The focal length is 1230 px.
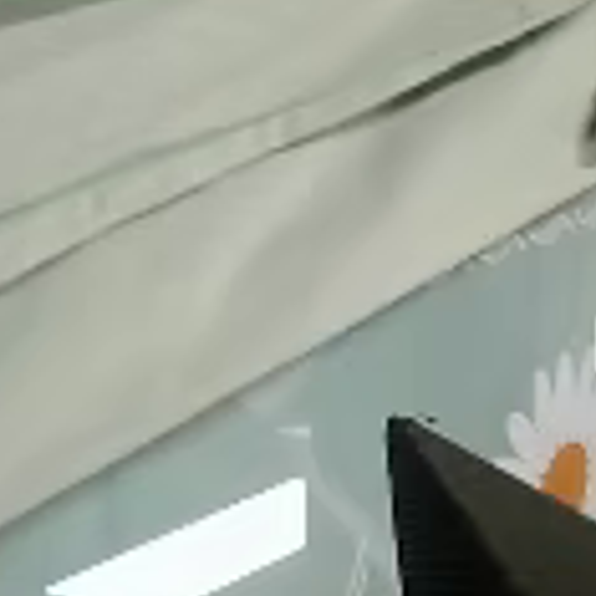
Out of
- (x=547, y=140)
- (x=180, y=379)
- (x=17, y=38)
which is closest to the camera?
(x=17, y=38)

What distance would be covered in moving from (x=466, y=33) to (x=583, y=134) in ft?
0.29

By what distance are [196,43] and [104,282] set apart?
6.9cm

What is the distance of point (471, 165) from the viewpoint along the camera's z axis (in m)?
0.43

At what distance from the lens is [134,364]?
0.33 m

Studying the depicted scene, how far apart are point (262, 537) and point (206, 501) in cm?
3.0

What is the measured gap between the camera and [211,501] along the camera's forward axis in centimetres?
35.9

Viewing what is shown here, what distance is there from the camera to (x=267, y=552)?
382 millimetres

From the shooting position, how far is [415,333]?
420 millimetres

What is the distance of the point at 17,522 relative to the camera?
12.09 inches

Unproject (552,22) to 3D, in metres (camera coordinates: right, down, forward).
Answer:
(0.092, -0.100, 0.450)

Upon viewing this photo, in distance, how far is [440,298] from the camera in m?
0.43

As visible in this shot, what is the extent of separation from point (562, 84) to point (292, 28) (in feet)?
0.48

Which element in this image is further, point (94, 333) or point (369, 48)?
point (369, 48)

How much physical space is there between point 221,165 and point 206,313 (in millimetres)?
42

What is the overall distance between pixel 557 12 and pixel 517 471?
17.4cm

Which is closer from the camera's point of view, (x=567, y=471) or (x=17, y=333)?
(x=17, y=333)

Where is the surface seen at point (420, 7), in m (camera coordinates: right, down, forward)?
(0.039, -0.093, 0.392)

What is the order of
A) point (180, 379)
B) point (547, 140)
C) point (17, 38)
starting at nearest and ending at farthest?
point (17, 38) < point (180, 379) < point (547, 140)

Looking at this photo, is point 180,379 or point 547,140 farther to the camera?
point 547,140

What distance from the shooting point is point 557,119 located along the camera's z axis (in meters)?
0.46

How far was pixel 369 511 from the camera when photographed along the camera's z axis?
0.42m

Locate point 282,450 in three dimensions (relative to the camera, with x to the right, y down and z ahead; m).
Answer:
(-0.005, 0.047, 0.379)
